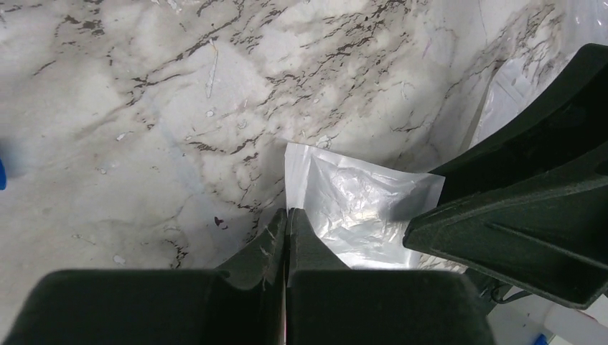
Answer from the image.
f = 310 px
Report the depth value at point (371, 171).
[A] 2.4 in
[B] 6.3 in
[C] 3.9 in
[B] 6.3 in
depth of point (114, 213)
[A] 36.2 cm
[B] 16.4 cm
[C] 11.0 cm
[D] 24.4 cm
[C] 11.0 cm
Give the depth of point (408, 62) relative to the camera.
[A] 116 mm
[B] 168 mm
[B] 168 mm
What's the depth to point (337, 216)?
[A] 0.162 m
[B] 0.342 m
[A] 0.162 m
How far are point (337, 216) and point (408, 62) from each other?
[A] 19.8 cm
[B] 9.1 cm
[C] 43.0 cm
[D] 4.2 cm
[B] 9.1 cm
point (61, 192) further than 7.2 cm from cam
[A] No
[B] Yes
[B] Yes
